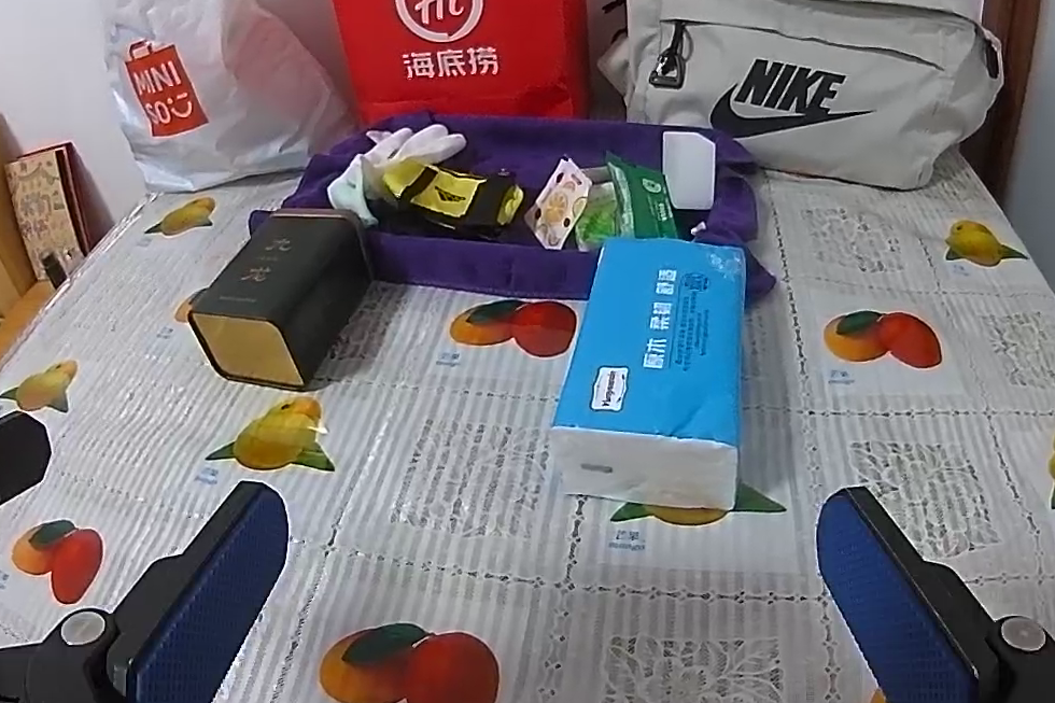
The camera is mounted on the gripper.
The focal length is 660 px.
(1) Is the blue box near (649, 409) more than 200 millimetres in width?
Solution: Nope
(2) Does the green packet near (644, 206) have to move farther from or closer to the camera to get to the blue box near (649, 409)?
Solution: Closer
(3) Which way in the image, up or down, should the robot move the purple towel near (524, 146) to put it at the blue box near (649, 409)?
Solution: Down
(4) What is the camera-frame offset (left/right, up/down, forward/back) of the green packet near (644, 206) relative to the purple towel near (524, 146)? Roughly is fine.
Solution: Right by 95 millimetres / down by 77 millimetres / back by 136 millimetres
